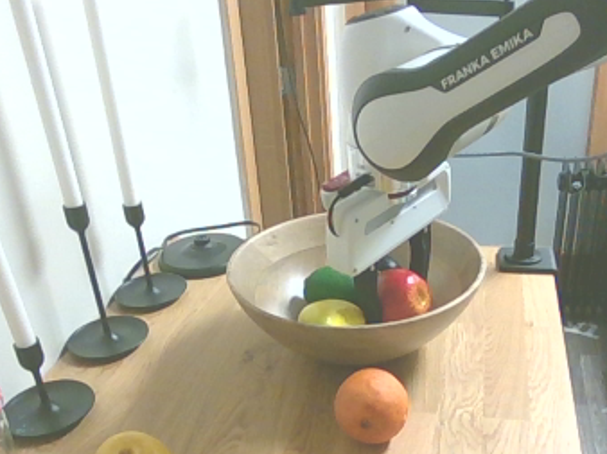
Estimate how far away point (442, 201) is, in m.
0.857
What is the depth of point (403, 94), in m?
0.590
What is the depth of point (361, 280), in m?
0.819
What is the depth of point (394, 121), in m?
0.599
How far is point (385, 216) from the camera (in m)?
0.781
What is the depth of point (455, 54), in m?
0.557
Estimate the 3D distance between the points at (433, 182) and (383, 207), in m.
0.100
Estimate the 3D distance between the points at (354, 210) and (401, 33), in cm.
17.7
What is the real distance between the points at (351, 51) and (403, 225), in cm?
20.3
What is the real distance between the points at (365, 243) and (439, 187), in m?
0.143
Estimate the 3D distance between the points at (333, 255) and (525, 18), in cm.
32.4
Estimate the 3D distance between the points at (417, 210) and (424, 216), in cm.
1.8
